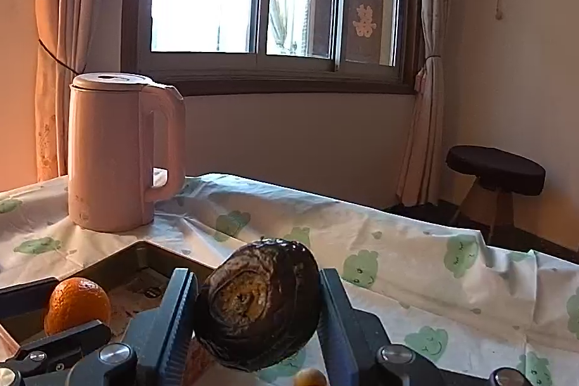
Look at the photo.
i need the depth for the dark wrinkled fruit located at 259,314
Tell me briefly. Roughly 3.8 inches.
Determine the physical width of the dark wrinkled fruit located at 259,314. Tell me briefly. The dark wrinkled fruit located at 259,314: about 1.6 inches.
